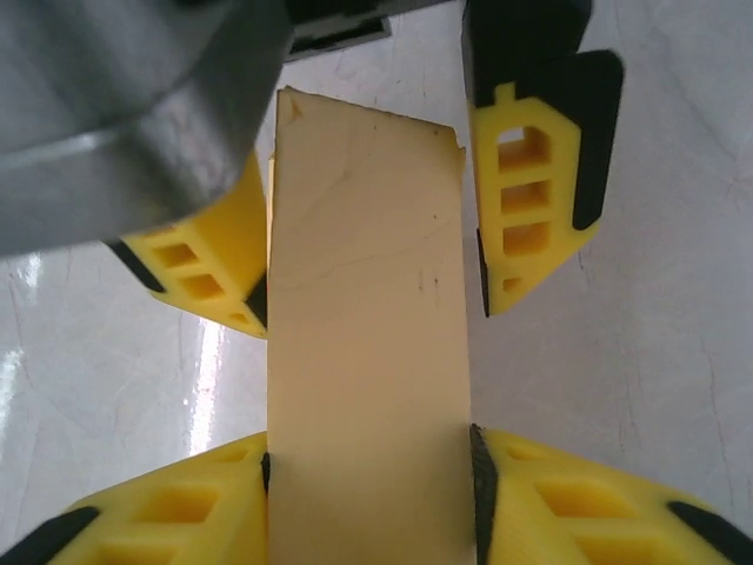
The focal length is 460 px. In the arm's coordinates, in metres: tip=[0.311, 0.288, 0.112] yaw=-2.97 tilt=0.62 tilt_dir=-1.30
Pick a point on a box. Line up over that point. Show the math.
Box: pixel (366, 328)
Going straight down, the gripper lands at: (378, 458)
Error right in the picture: about -0.001 m
Error up in the picture: about 0.025 m
Picture right, in the arm's axes = (cos(yaw), sin(yaw)) = (cos(-2.97), sin(-2.97)) = (-0.985, -0.171)
Picture up, in the arm's axes = (-sin(yaw), cos(yaw)) = (0.171, -0.985)
Move = error right * picture right + error up * picture up = -0.001 * (-0.985, -0.171) + 0.025 * (0.171, -0.985) = (0.005, -0.024) m
Target = tip + move = (0.311, 0.288) + (0.005, -0.024) = (0.316, 0.264) m
Distance to move = sqrt(0.005^2 + (-0.024)^2) = 0.025 m
Lined up before moving (within 0.02 m)? 0.025 >= 0.02, so no
